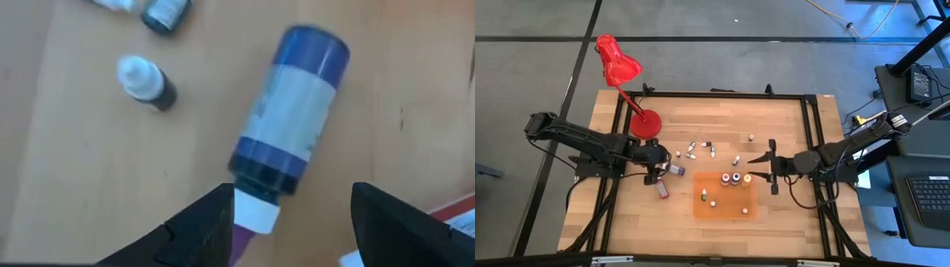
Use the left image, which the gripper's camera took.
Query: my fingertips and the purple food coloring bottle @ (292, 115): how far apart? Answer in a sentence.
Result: From the fingertips, the distance to the purple food coloring bottle @ (292, 115) comes to 0.050m.
